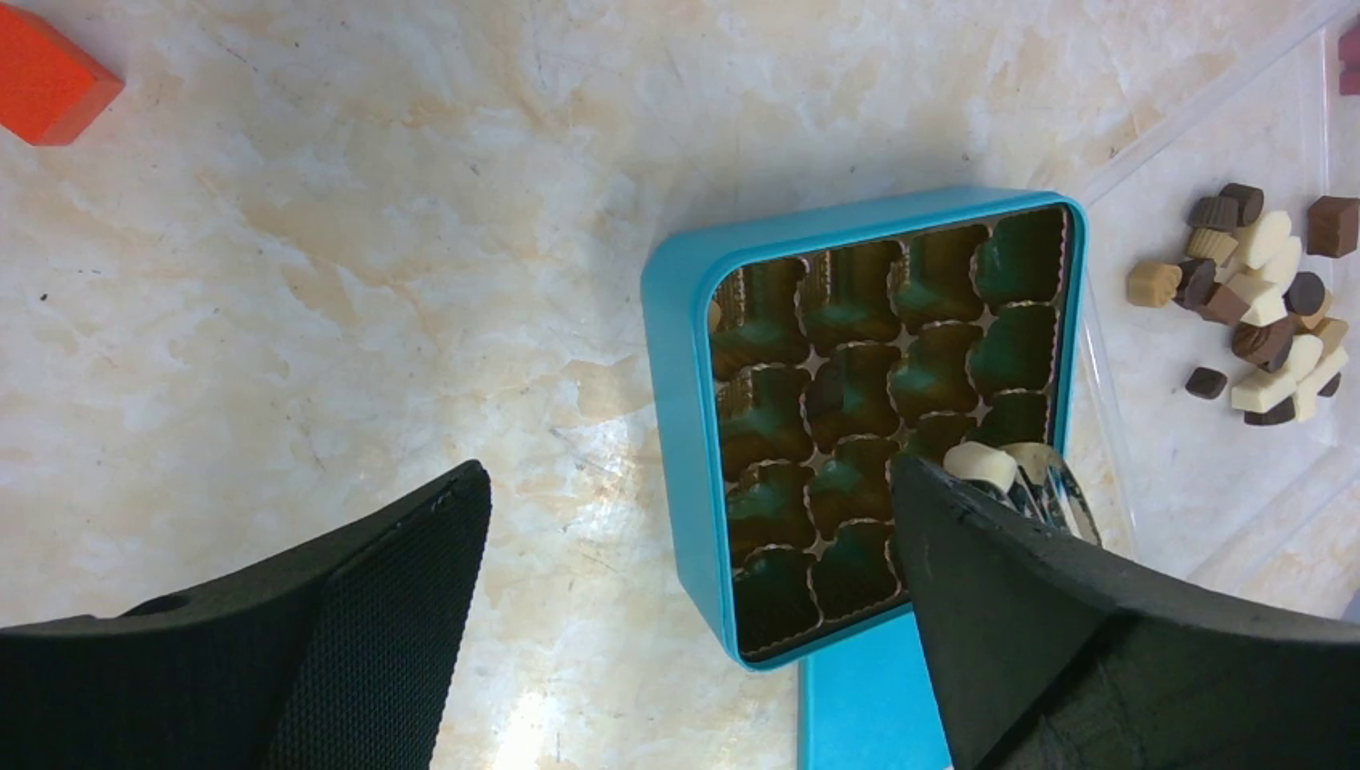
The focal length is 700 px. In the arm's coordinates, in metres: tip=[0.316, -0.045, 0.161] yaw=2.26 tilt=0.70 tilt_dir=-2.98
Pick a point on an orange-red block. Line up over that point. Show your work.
Orange-red block: at (58, 87)
Spot straight below the gripper: (547, 341)
Offset right in the image ~ -0.134 m
Offset up in the image ~ 0.086 m
Image right, in the arm's axes = (cos(yaw), sin(yaw)) = (cos(2.26), sin(2.26)) = (-0.636, 0.772)
Image up, in the arm's axes = (-sin(yaw), cos(yaw)) = (-0.772, -0.636)
Move = offset right * image right + offset up * image up = -0.134 * (-0.636, 0.772) + 0.086 * (-0.772, -0.636) = (0.019, -0.158) m
Goal = tip + move = (0.316, -0.045) + (0.019, -0.158) = (0.335, -0.203) m
Distance to move = sqrt(0.019**2 + (-0.158)**2) = 0.159 m
Lined up before moving (within 0.02 m)? 0.159 >= 0.02, so no
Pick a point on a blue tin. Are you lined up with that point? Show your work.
Blue tin: at (701, 255)
Spot straight below the gripper: (547, 341)
Offset right in the image ~ 0.048 m
Offset up in the image ~ 0.036 m
Image right, in the arm's axes = (cos(yaw), sin(yaw)) = (cos(2.26), sin(2.26)) = (-0.636, 0.772)
Image up, in the arm's axes = (-sin(yaw), cos(yaw)) = (-0.772, -0.636)
Move = offset right * image right + offset up * image up = 0.048 * (-0.636, 0.772) + 0.036 * (-0.772, -0.636) = (-0.058, 0.014) m
Goal = tip + move = (0.316, -0.045) + (-0.058, 0.014) = (0.258, -0.031) m
Distance to move = sqrt((-0.058)**2 + 0.014**2) = 0.060 m
Lined up (within 0.02 m)? 0.060 >= 0.02, so no
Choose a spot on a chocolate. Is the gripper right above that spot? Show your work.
Chocolate: at (1243, 193)
Spot straight below the gripper: (547, 341)
Offset right in the image ~ 0.396 m
Offset up in the image ~ 0.060 m
Image right, in the arm's axes = (cos(yaw), sin(yaw)) = (cos(2.26), sin(2.26)) = (-0.636, 0.772)
Image up, in the arm's axes = (-sin(yaw), cos(yaw)) = (-0.772, -0.636)
Move = offset right * image right + offset up * image up = 0.396 * (-0.636, 0.772) + 0.060 * (-0.772, -0.636) = (-0.298, 0.268) m
Goal = tip + move = (0.316, -0.045) + (-0.298, 0.268) = (0.018, 0.223) m
Distance to move = sqrt((-0.298)**2 + 0.268**2) = 0.401 m
Lined up (within 0.02 m)? 0.401 >= 0.02, so no
